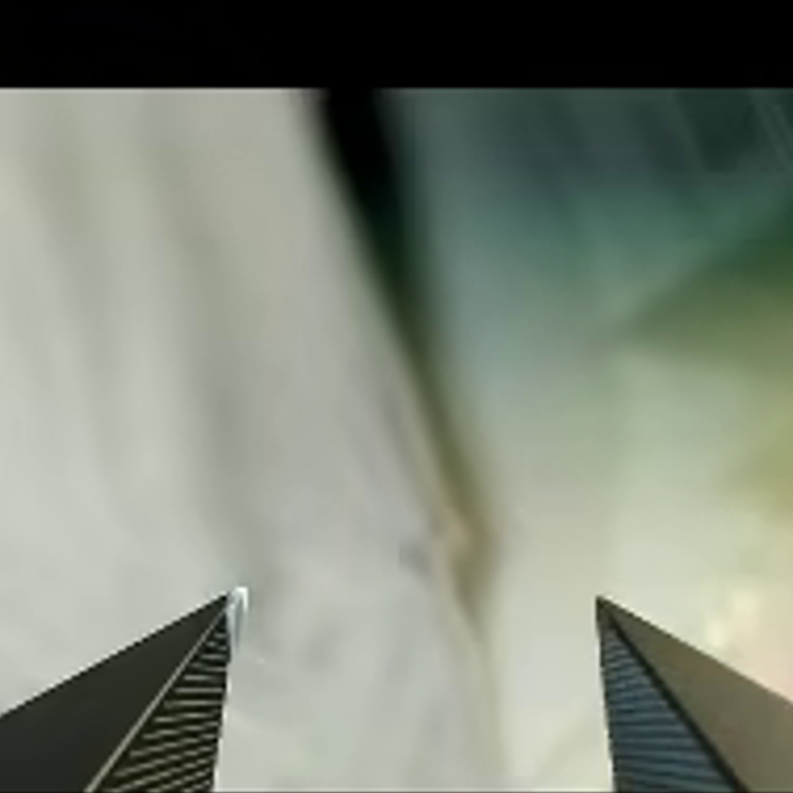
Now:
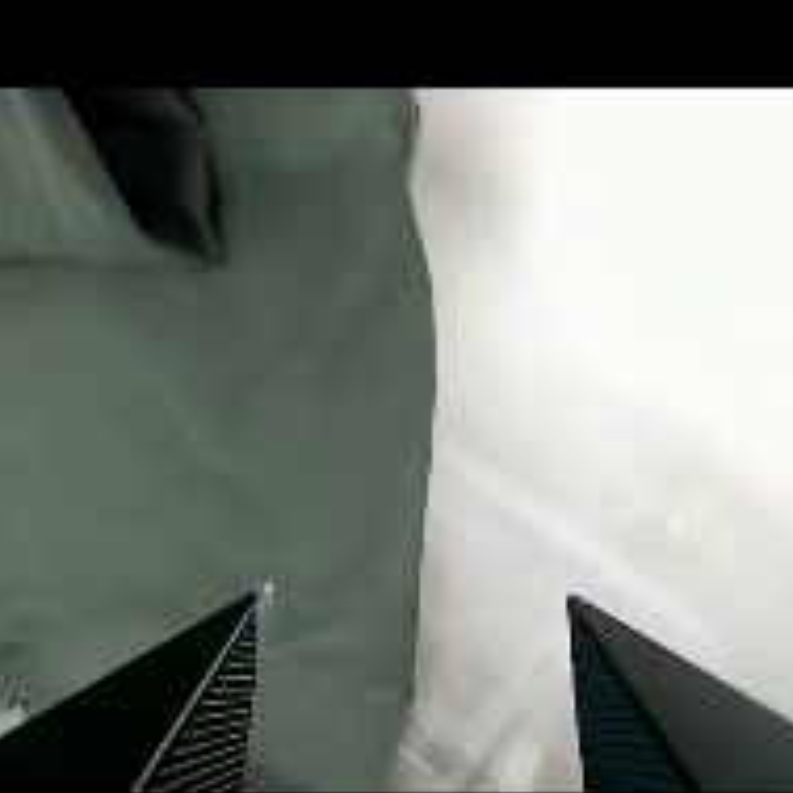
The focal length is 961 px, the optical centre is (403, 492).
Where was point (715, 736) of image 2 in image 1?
on the gripper
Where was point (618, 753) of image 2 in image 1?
on the gripper
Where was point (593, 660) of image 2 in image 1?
on the gripper
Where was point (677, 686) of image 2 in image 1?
on the gripper
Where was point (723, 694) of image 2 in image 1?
on the gripper
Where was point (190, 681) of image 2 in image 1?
on the gripper
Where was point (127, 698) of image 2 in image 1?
on the gripper
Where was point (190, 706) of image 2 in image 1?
on the gripper
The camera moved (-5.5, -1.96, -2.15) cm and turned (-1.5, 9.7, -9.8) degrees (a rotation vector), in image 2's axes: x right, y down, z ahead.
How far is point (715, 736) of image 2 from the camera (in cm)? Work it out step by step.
In image 1: it moves with the camera, so can't triangulate
Depth by eye ≈ 11.3 cm
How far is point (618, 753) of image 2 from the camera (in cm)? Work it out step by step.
In image 1: it moves with the camera, so can't triangulate
Depth by eye ≈ 13.8 cm
